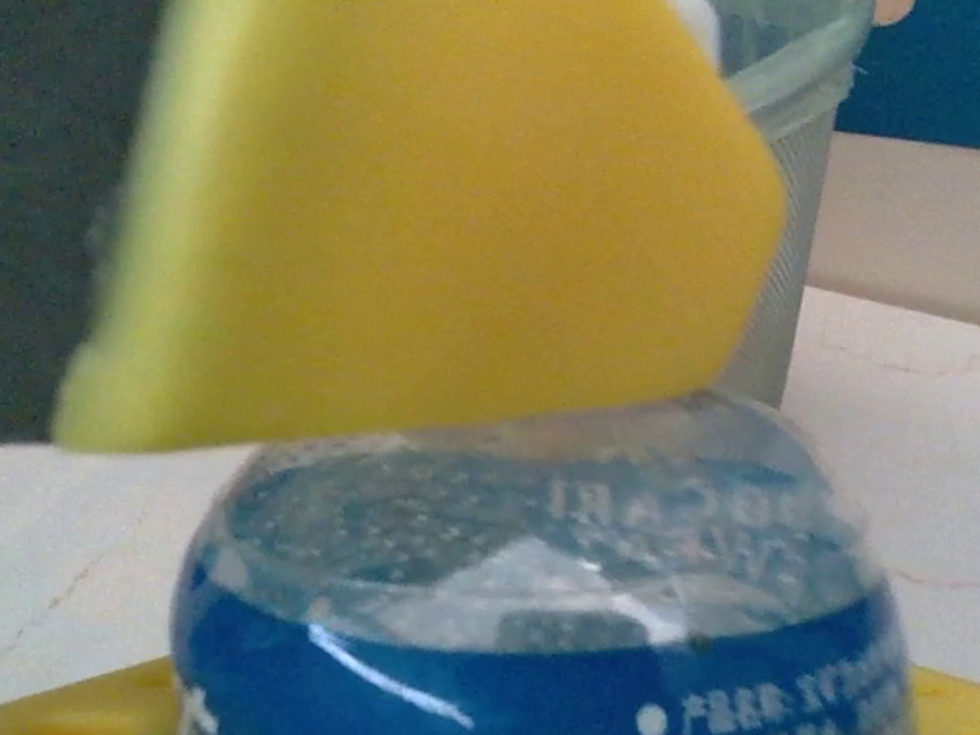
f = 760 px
Measure how far the translucent bin at column 811, row 137 sits above or below the gripper's centerline in the wrist view. Measure in centimeters. up by 3.7 cm
left or right for the translucent bin at column 811, row 137 right
Would moving the gripper 12 cm in its pointing direction leave it still before the translucent bin at column 811, row 137? yep
